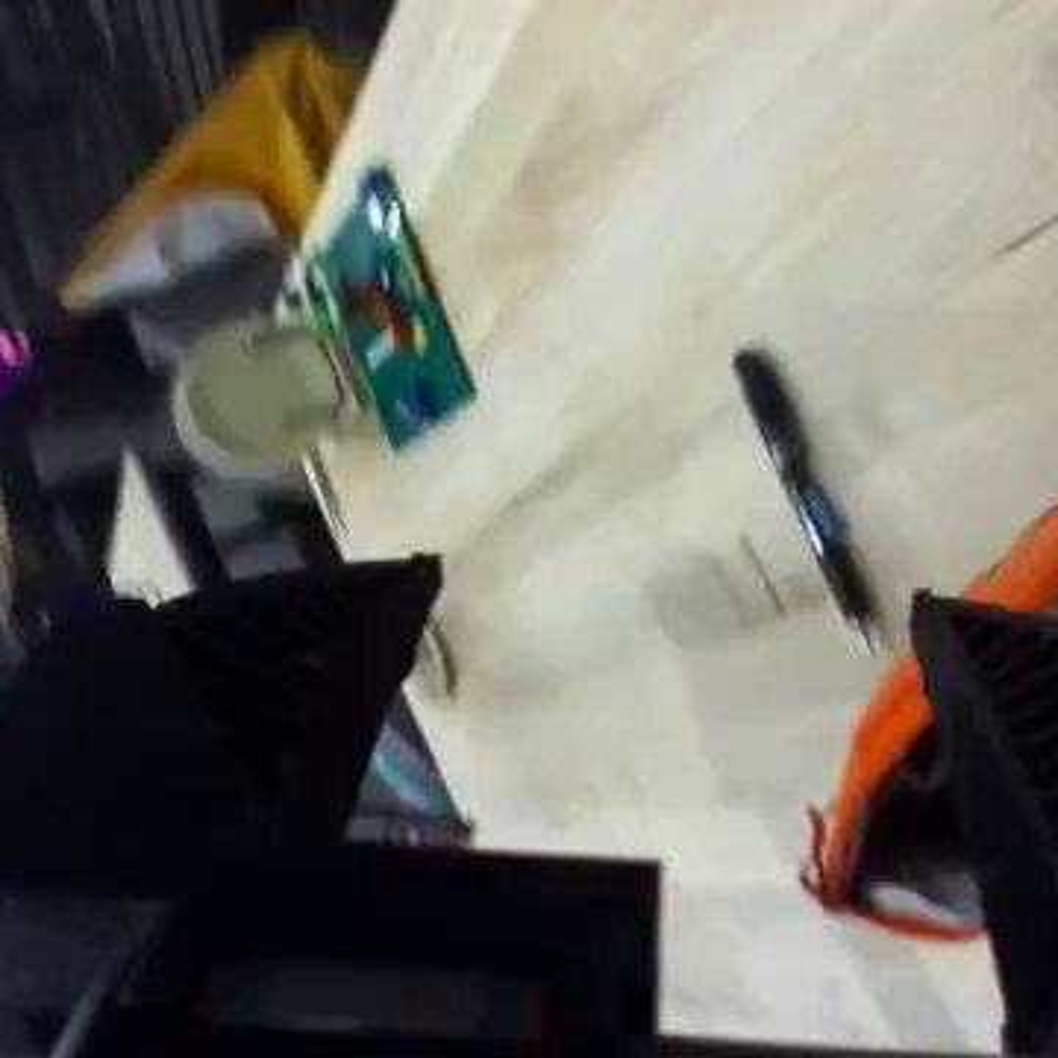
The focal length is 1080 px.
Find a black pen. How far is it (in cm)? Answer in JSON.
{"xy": [774, 415], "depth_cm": 47.3}
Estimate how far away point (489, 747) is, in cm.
91.9
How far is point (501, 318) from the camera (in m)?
0.625
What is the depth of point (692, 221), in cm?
47.1
